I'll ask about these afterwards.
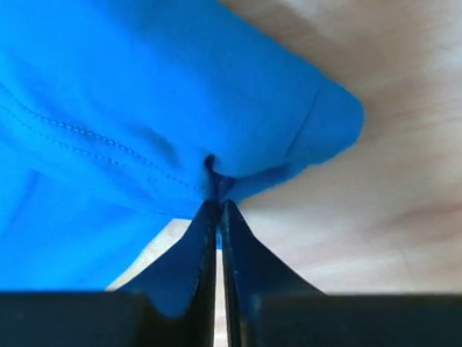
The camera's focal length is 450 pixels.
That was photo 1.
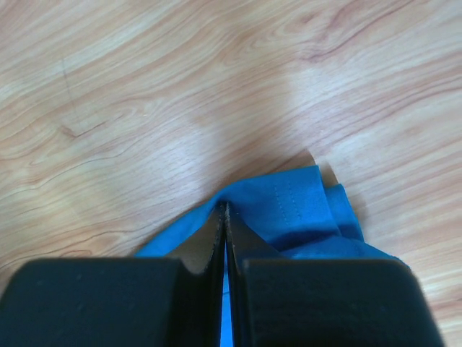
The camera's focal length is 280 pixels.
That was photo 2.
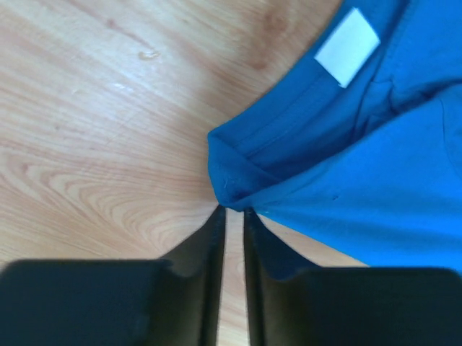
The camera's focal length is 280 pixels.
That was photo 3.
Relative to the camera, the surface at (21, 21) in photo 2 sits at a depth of 0.122 m.
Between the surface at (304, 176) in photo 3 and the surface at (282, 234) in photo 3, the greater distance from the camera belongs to the surface at (282, 234) in photo 3.
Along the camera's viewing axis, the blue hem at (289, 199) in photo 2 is 0.136 m out.
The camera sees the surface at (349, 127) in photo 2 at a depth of 0.127 m.
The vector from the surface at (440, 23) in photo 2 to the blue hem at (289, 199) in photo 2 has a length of 0.093 m.
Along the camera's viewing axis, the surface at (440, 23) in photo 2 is 0.107 m out.
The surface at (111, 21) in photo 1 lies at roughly 0.113 m from the camera.
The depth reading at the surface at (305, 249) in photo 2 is 0.139 m.
